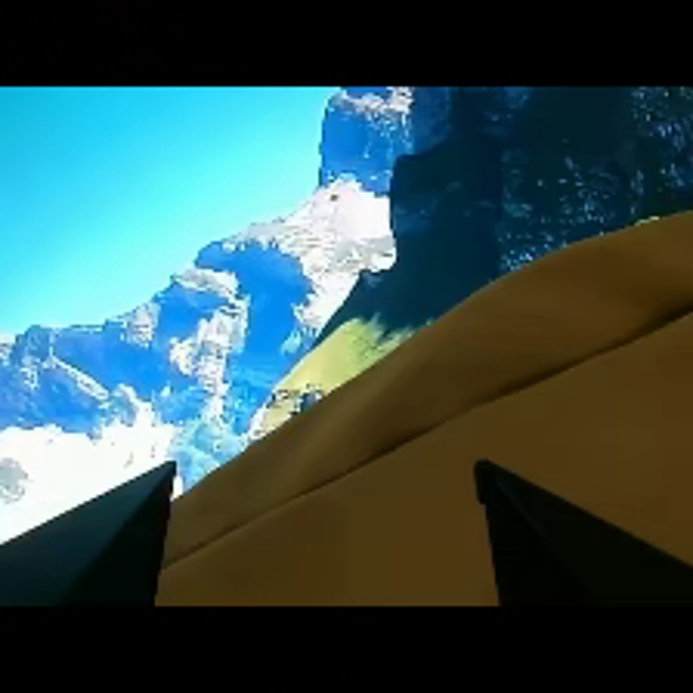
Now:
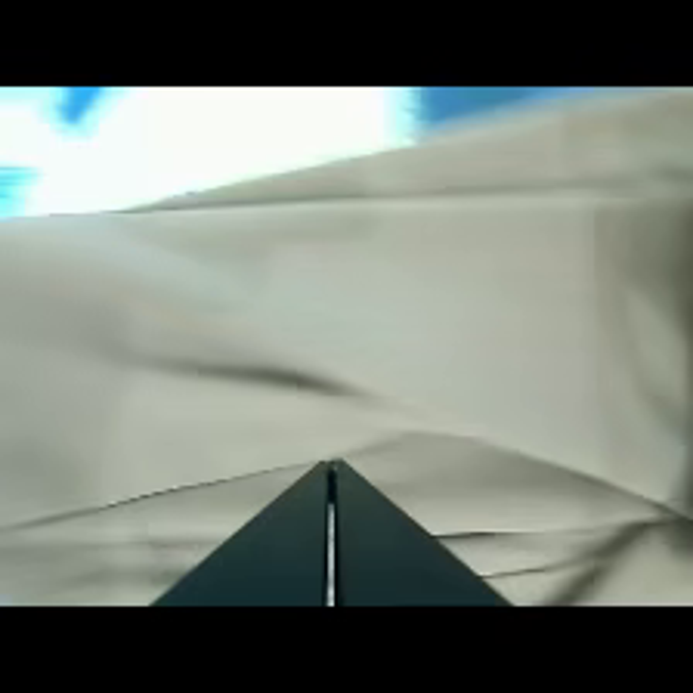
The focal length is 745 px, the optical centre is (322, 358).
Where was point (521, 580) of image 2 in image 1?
out of view
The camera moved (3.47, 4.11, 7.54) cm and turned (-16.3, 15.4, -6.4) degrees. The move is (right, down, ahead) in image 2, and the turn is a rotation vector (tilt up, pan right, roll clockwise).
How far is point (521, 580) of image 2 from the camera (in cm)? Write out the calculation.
In image 1: out of view, so can't triangulate
Depth by eye ~ 31.6 cm
